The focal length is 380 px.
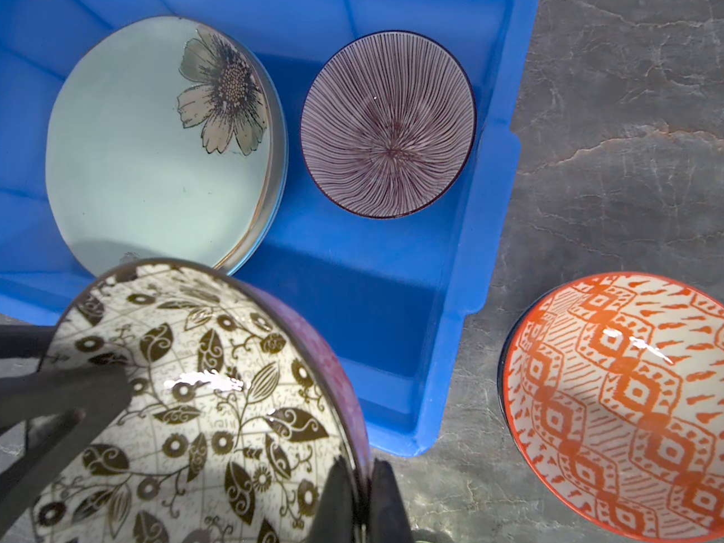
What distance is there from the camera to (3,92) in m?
0.273

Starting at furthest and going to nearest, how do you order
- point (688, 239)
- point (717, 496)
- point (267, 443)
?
point (688, 239) > point (717, 496) > point (267, 443)

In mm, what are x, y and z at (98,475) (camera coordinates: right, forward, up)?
(-94, 133, -68)

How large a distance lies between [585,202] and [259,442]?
26.3 cm

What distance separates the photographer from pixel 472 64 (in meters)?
0.253

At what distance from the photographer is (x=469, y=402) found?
28.8 centimetres

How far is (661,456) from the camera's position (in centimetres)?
20.9

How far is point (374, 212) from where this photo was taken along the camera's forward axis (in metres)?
0.254

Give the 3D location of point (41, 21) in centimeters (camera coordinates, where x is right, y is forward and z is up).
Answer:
(-24.8, 28.6, 18.0)

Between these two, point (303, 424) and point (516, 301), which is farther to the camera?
point (516, 301)

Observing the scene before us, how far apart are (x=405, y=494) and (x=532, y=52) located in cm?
33.1

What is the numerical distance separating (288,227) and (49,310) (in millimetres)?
170

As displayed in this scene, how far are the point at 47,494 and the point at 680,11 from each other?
0.431 m

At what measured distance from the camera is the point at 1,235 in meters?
0.291

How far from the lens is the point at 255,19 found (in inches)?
10.64

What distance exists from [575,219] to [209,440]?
0.885 feet

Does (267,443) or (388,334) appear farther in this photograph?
(388,334)

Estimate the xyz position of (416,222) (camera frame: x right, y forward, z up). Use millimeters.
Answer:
(42, 291, 35)

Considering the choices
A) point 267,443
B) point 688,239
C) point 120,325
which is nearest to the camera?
point 120,325

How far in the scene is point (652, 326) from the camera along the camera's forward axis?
0.715 feet

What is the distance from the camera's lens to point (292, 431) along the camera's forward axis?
5.57 inches

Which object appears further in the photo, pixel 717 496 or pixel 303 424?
pixel 717 496

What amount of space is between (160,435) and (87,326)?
5.0cm
